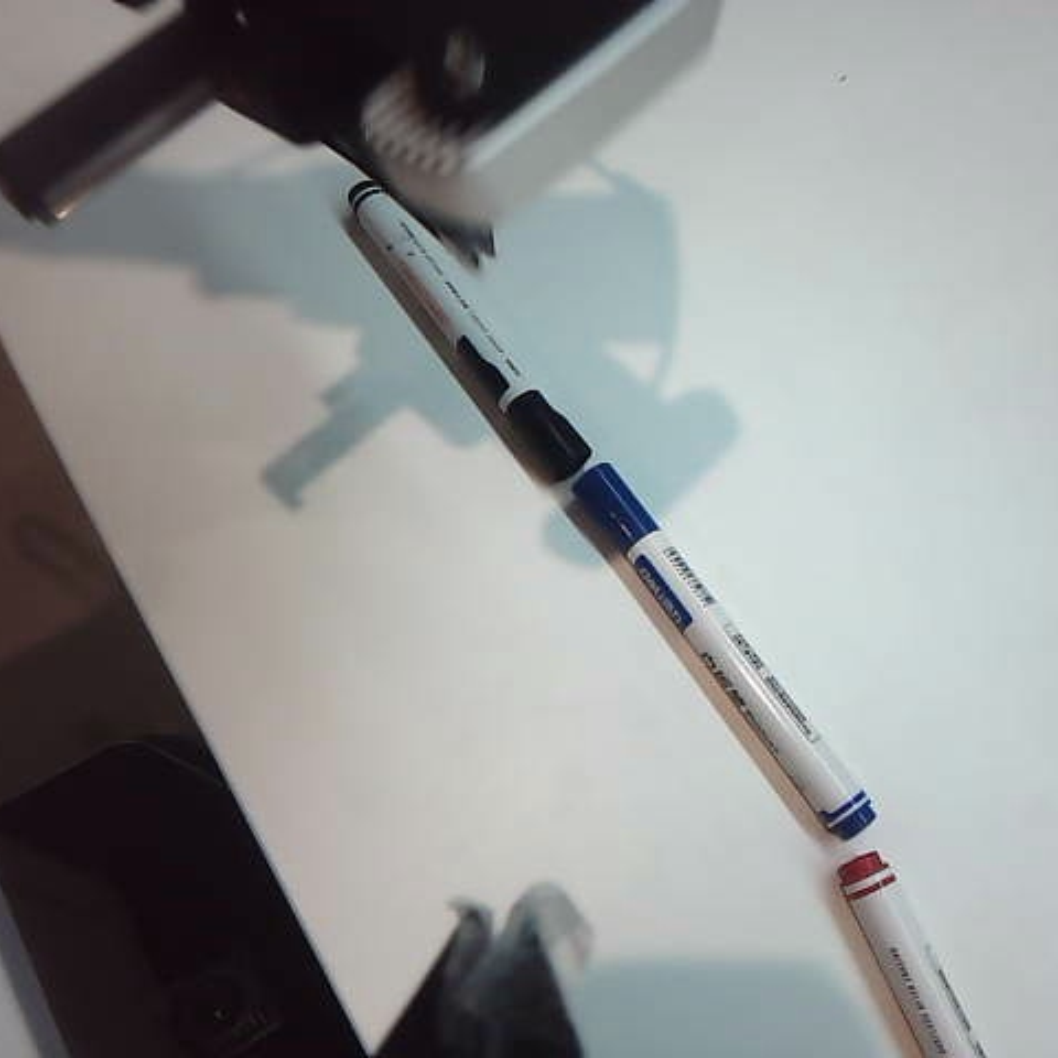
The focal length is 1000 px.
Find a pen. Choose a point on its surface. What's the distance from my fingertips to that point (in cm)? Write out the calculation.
Where the fingertips would meet: pixel (503, 916), depth ≈ 9.6 cm
Pen: pixel (563, 457), depth ≈ 34.8 cm
Forward = object depth - fingertip depth = 34.8 - 9.6 = 25.2 cm
Right of the fingertips ≈ -0.3 cm
Down from the fingertips ≈ -6.1 cm
Straight-line distance = sqrt(forward^2 + right^2 + down^2) = sqrt(25.2^2 + (-0.3)^2 + (-6.1)^2) = 25.9 cm
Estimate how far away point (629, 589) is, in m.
0.34
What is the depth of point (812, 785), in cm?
30.6
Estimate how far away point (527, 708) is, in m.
0.32
